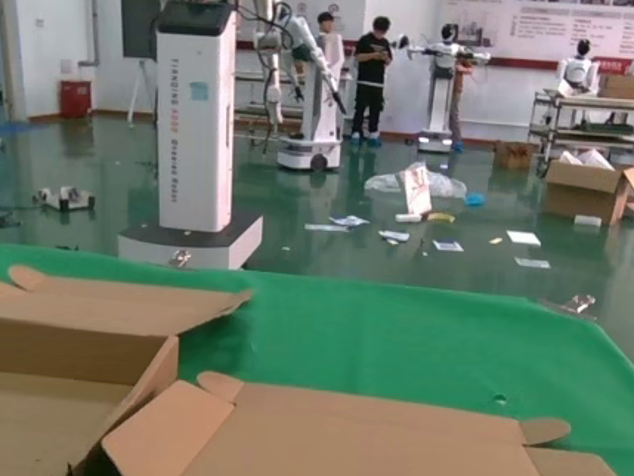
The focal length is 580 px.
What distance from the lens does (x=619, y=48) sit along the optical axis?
6.724 metres

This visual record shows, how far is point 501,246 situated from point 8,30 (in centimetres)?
572.4

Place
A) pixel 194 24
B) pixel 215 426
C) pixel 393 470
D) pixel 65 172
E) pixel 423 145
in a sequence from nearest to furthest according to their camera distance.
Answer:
pixel 393 470, pixel 215 426, pixel 194 24, pixel 65 172, pixel 423 145

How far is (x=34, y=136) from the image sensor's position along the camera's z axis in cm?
655.1

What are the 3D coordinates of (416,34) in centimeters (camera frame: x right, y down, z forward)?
(115.1, -235.6, 688.8)

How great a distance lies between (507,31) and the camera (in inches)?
267.90

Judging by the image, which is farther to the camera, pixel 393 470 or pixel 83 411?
pixel 83 411

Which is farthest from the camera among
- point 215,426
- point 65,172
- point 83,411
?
point 65,172

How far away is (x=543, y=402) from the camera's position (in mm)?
516

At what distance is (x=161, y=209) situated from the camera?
2.596 metres

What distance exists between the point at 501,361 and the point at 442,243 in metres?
3.288

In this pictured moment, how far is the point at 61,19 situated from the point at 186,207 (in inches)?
214.72

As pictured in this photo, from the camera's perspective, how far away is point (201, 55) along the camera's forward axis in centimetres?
240.2

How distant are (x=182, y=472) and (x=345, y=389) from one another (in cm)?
20.7

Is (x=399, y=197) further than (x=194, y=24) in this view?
Yes

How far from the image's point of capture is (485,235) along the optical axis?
4.069 m

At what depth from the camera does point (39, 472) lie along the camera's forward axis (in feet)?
1.278

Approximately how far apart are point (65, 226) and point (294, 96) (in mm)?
2960

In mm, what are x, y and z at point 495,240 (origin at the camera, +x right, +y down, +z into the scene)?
(1221, 18, 3970)

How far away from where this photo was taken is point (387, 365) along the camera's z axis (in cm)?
56.4

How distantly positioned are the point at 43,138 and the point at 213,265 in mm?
4932

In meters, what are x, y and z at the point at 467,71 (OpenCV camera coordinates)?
(1.728, -1.900, 6.769)

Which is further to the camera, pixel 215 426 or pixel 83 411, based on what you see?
pixel 83 411
